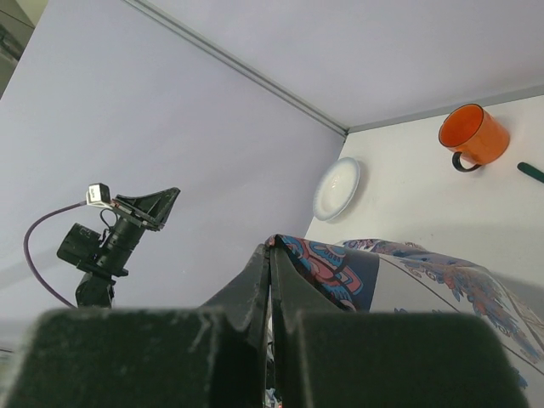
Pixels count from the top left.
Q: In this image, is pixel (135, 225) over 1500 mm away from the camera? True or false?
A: False
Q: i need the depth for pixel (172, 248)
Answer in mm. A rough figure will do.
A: 1021 mm
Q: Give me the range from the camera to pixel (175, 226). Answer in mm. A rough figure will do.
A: 1018 mm
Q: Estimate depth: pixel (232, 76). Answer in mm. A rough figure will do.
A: 1037 mm
